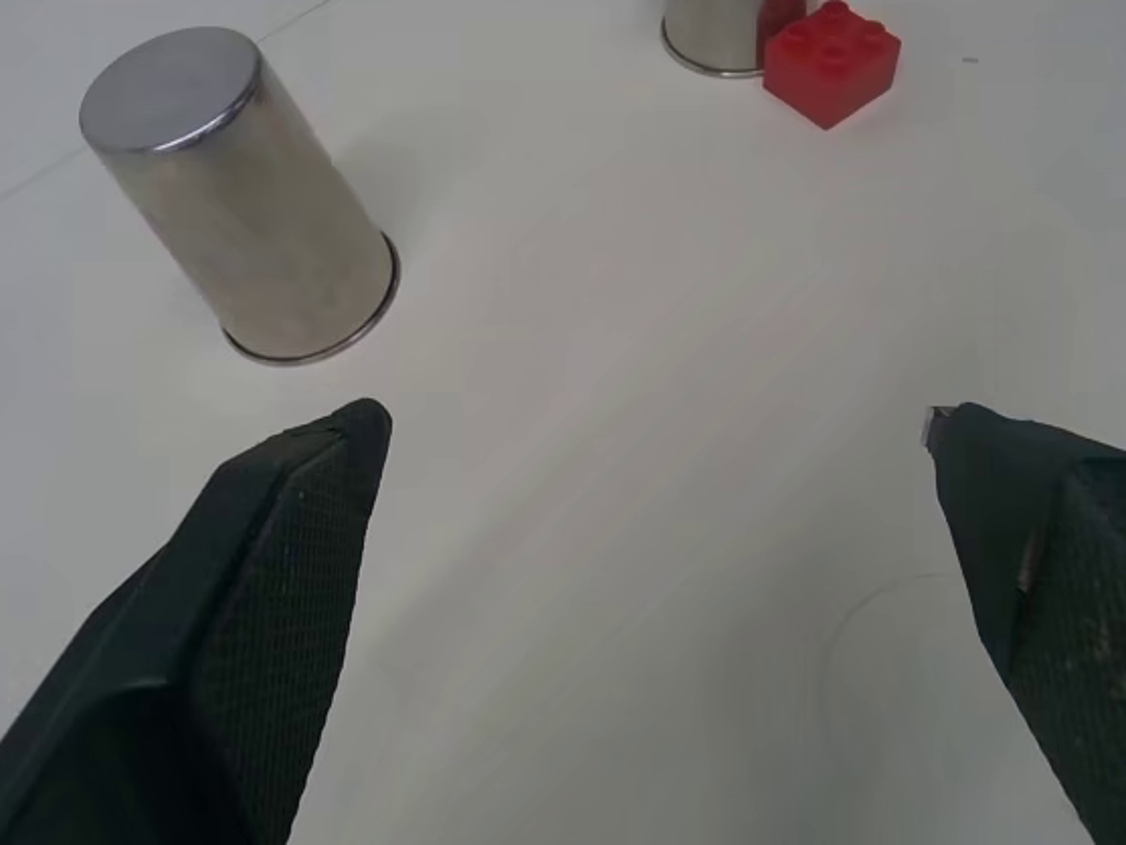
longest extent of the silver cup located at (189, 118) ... 9.6 centimetres
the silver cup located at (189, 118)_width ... 4.7 centimetres
